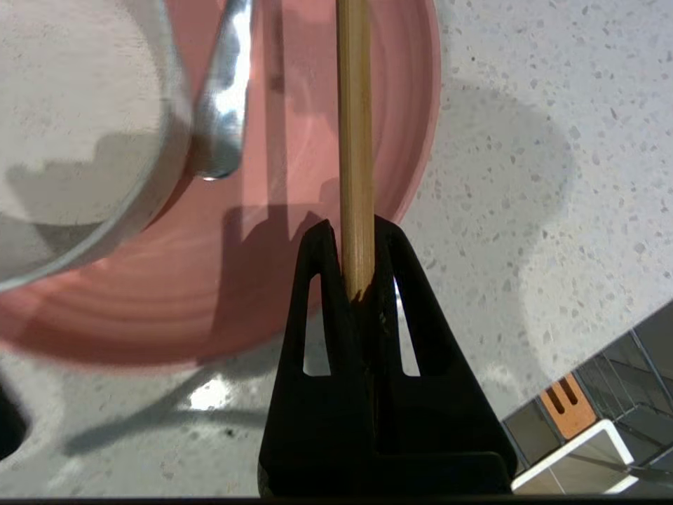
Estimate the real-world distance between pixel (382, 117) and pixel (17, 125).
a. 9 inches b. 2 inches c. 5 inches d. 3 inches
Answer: c
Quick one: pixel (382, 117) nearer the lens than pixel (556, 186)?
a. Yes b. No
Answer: a
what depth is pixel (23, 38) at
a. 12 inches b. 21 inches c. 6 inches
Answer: c
